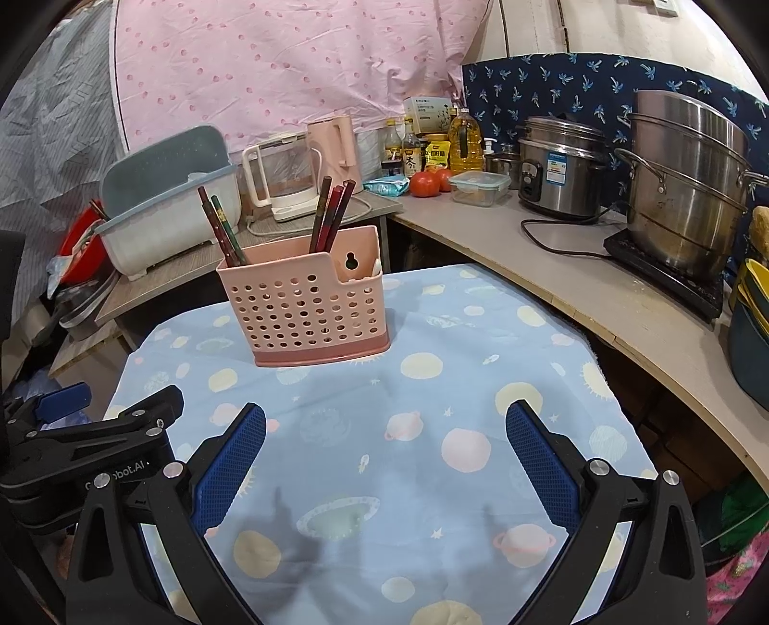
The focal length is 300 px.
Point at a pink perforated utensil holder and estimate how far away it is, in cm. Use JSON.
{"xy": [300, 309], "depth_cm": 32.2}
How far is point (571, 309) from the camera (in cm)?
36.2
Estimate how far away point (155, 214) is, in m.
0.490
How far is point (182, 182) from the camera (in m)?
0.656
